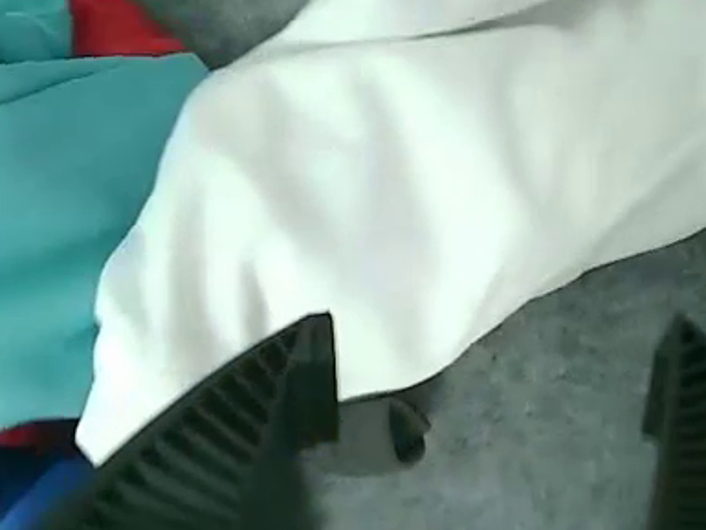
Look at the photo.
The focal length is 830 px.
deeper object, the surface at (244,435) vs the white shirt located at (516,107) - The white shirt located at (516,107).
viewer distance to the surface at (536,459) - 26.8 cm.
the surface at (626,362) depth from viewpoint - 26.1 cm.
